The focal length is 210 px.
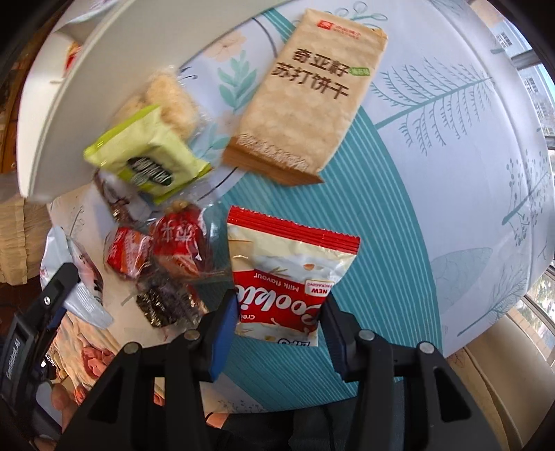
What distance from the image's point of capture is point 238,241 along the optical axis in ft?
0.351

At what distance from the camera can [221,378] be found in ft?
0.681

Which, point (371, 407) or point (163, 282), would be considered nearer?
point (371, 407)

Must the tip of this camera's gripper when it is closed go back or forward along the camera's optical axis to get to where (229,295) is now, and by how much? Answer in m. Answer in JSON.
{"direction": "back", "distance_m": 0.022}

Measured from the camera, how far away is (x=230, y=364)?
0.635 feet

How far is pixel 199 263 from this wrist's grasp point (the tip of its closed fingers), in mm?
57

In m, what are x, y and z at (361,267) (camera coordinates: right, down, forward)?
(0.057, 0.020, 0.137)

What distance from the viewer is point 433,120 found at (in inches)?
3.80

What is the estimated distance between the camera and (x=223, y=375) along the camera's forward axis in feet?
0.669

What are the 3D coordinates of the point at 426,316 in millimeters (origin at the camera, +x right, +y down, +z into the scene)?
(127, 66, 141)

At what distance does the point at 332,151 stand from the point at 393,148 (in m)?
0.044

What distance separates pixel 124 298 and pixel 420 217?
302 millimetres

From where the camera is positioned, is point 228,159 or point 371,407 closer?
point 371,407

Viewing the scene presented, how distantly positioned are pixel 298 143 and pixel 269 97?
1.28 inches

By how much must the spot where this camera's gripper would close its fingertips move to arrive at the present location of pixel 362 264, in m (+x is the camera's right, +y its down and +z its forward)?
(0.056, -0.019, 0.007)

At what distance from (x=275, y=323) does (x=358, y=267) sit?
6.7 cm

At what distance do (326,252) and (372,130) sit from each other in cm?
8.1

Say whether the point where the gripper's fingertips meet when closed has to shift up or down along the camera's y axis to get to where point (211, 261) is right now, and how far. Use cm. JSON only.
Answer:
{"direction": "up", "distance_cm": 2.0}

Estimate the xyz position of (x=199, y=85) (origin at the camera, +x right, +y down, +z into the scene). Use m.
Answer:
(-0.055, -0.107, 0.112)

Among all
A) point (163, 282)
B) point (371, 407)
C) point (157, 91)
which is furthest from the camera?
point (163, 282)

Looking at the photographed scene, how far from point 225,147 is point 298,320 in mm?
110

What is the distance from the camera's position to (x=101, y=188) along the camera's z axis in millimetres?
138

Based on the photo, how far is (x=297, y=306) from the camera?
109 mm

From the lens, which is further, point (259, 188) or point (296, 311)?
point (259, 188)

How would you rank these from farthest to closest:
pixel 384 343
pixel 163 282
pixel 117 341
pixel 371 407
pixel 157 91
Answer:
pixel 117 341
pixel 163 282
pixel 157 91
pixel 384 343
pixel 371 407

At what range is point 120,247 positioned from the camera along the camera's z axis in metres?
0.135

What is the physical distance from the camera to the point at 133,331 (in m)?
0.218
